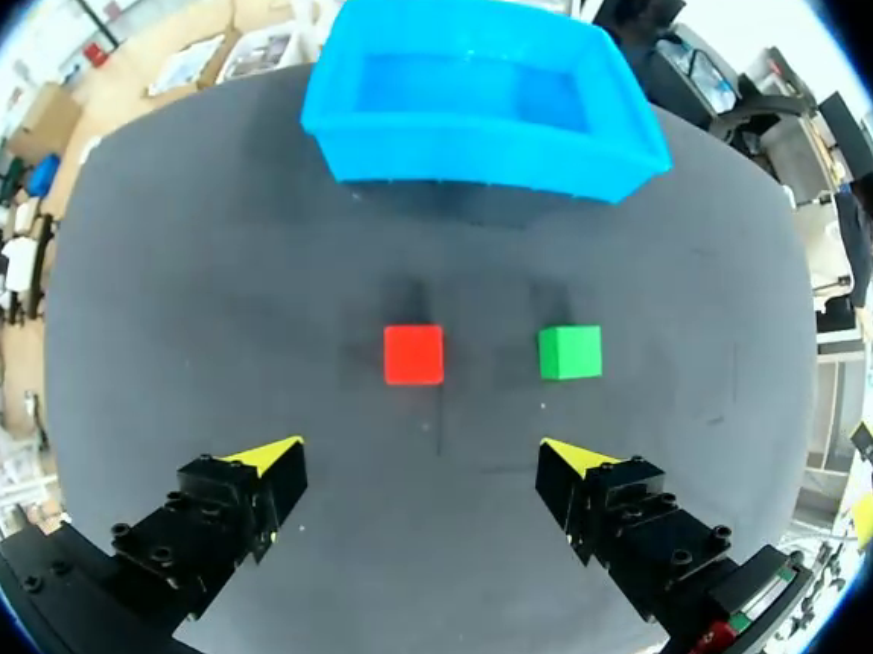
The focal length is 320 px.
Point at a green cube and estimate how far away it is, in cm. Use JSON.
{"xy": [571, 355], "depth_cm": 17.1}
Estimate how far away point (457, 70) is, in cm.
21.8
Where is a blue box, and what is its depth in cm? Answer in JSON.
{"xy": [432, 88], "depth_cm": 21.6}
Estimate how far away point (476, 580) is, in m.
0.182
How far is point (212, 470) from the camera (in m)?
0.066
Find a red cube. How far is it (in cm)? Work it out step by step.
Pixel: (412, 347)
Endpoints: (385, 355), (443, 355)
Apparent size = 443 - 385 = 58 px
Actual size ≈ 3.0 cm
Depth = focal length * actual size / apparent size = 320 * 3.0 / 58 = 16.6 cm
